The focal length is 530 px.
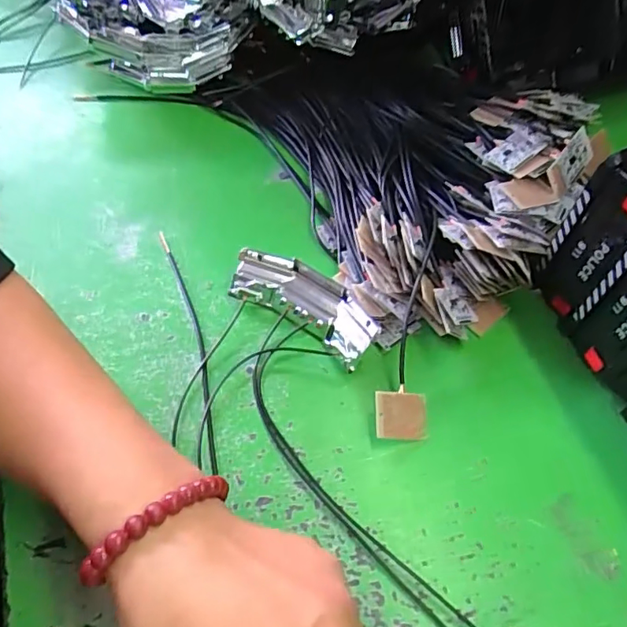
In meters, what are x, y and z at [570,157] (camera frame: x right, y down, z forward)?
(0.167, -0.101, 0.345)

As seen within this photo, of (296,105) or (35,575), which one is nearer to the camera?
(35,575)

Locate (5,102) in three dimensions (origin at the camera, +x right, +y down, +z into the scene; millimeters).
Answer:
(-264, -181, 448)

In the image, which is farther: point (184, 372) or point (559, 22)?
point (559, 22)

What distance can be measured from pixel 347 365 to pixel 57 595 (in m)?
0.18

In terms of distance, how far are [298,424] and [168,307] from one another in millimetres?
114

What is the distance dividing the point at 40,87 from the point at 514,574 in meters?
0.51

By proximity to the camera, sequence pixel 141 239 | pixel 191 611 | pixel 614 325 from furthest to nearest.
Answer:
pixel 141 239
pixel 614 325
pixel 191 611

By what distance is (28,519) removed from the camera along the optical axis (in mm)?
267

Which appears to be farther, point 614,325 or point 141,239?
point 141,239

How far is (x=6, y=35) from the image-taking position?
1.625 feet

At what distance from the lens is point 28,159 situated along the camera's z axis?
41.1cm

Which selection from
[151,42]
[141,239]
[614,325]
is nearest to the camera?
[614,325]

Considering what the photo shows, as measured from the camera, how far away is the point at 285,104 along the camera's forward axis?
1.440 ft

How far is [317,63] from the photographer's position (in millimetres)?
459

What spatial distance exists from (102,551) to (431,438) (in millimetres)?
184

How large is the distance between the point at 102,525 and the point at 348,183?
0.908 feet

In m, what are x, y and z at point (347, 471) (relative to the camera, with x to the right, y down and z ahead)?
(0.018, 0.085, 0.288)

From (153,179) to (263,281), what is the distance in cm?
14.8

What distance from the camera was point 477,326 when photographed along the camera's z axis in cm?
34.0

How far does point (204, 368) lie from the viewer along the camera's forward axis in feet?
1.04

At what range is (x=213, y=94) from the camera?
0.45 m

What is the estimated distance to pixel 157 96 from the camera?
1.487 ft
